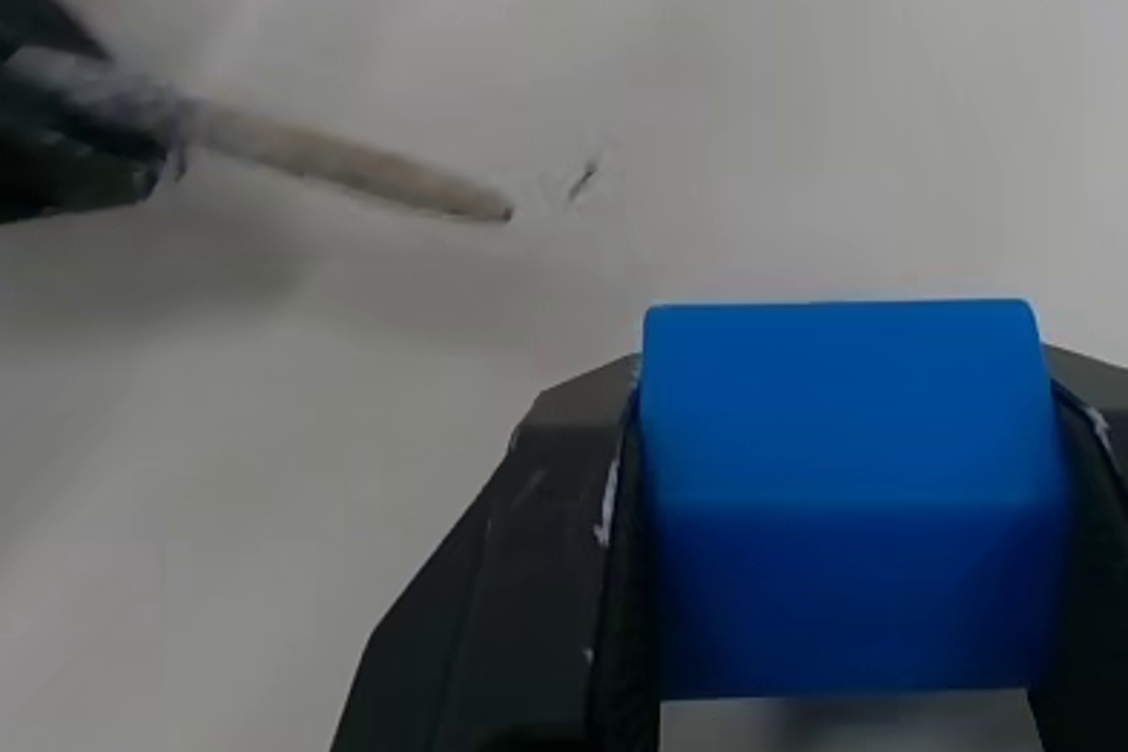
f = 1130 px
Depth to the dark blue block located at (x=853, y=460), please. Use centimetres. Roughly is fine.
~8 cm
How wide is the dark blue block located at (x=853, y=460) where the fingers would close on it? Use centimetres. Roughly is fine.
~3 cm
